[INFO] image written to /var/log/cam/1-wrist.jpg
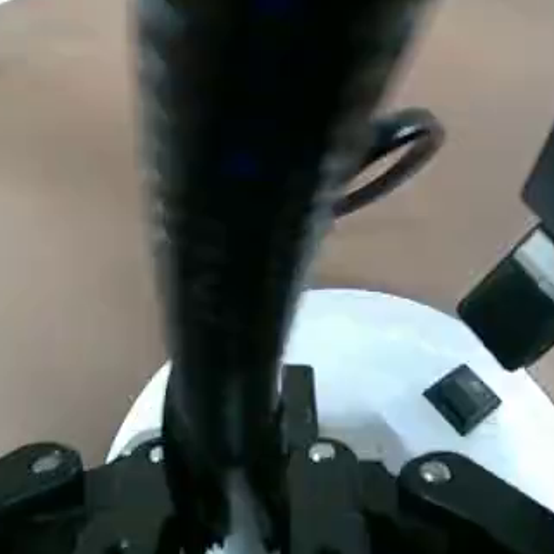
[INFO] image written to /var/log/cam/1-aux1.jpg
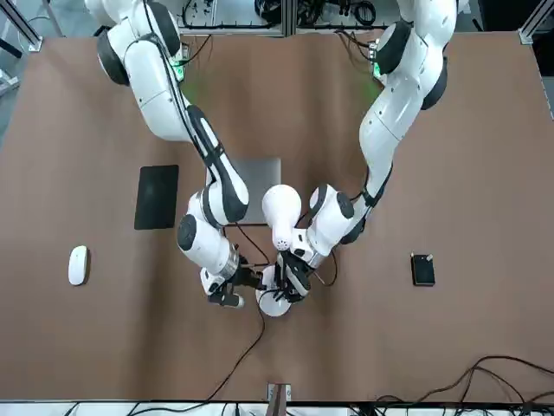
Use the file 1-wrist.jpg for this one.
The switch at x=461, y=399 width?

1.6 cm or so.

